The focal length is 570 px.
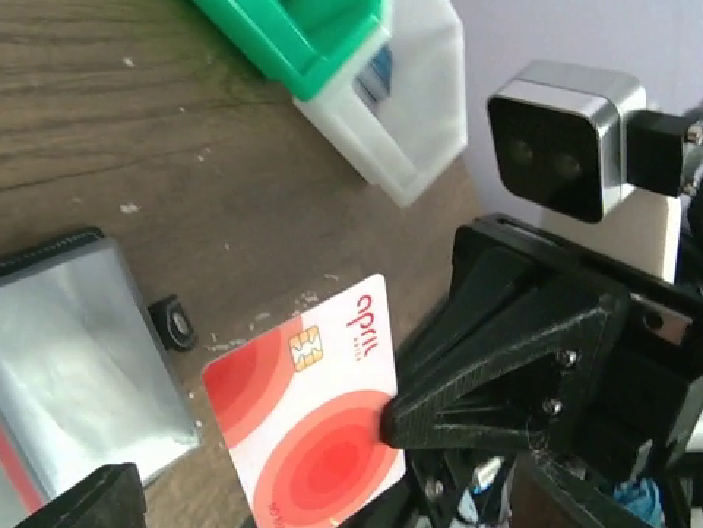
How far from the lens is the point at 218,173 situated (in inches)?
12.44

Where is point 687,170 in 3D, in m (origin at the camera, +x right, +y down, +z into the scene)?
(0.097, -0.027, 0.169)

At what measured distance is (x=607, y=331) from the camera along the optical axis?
18.8cm

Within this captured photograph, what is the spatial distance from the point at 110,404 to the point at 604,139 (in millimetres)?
188

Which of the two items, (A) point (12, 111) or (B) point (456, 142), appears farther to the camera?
(B) point (456, 142)

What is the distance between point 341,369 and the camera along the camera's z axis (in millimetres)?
153

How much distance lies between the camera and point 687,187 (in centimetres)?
17.4

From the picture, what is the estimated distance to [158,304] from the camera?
0.231 meters

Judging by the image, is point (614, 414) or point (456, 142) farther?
point (456, 142)

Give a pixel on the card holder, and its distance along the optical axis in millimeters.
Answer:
(12, 353), 187 millimeters

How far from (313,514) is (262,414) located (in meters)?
0.043

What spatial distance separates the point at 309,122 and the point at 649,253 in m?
0.265

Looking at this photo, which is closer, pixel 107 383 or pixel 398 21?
pixel 107 383

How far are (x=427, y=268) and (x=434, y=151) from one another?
0.389 ft

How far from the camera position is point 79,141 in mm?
246

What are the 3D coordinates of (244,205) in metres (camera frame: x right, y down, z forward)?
(-0.061, -0.033, 0.328)

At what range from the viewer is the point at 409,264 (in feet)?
1.594

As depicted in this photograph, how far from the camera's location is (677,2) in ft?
1.931
